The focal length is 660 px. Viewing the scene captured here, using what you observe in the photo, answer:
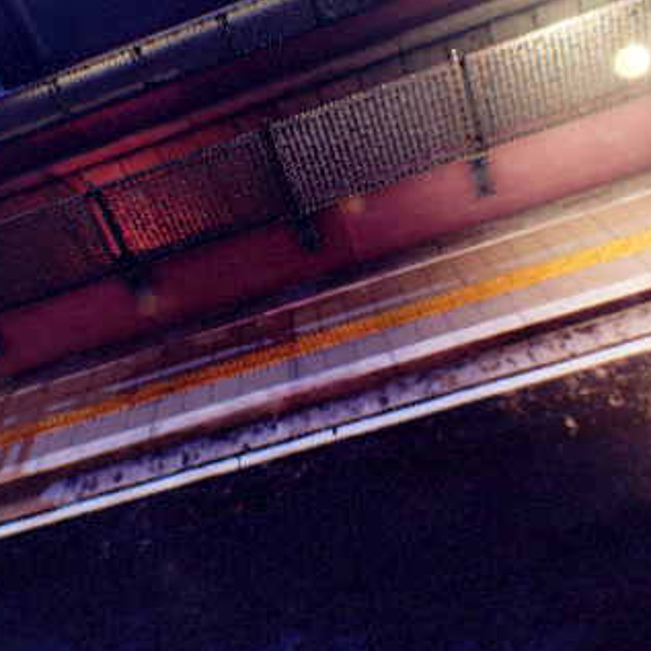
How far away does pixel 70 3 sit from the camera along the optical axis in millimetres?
43607

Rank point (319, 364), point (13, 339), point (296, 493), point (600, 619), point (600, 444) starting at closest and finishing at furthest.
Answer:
point (600, 619) < point (600, 444) < point (296, 493) < point (319, 364) < point (13, 339)

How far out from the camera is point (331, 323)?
7.92m

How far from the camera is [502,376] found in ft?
22.1

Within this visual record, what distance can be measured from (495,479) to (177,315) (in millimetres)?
4794

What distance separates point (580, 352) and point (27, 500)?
19.8 ft

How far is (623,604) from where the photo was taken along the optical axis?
4.79m

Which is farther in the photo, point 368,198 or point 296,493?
point 368,198

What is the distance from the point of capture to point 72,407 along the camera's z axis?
26.7 ft

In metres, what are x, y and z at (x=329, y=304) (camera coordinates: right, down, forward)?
(0.02, -0.31, 8.24)

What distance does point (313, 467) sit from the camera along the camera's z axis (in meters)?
6.51

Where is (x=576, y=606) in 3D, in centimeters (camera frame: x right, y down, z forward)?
(165, 184, 486)

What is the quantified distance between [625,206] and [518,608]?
5.09m

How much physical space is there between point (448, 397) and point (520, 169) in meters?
3.27

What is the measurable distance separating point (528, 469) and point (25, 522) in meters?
5.12

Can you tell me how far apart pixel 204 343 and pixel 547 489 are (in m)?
4.44

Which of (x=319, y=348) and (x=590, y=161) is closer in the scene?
(x=319, y=348)

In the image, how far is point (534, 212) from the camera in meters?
8.44

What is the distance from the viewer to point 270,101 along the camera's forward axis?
1759cm

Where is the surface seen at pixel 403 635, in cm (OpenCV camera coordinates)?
(52, 214, 503)

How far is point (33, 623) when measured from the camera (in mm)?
6007

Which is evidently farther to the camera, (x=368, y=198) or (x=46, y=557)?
(x=368, y=198)

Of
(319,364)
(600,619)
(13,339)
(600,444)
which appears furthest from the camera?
(13,339)
